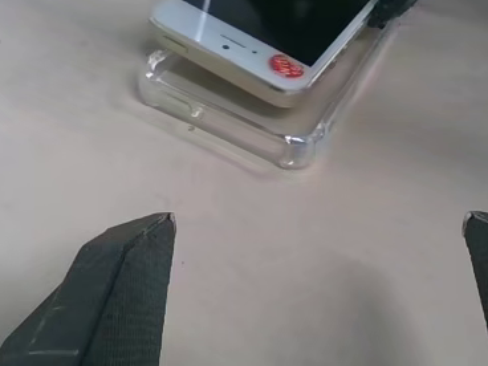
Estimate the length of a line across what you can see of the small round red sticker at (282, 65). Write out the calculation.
Real span ≈ 1.1 cm
Edges: (269, 59), (301, 75)
Apparent span = √((301 - 269)² + (75 - 59)²) = 36 px
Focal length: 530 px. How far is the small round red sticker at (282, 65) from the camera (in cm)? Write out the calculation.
Depth = focal length · real span / apparent span = 530 · 1.1 / 36 = 16.2 cm
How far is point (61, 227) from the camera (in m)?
0.116
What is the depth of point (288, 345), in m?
0.109
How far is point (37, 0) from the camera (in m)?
0.168
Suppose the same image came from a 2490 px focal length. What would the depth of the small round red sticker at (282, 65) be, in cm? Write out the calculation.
Depth = focal length · real span / apparent span = 2490 · 1.1 / 36 = 76.1 cm
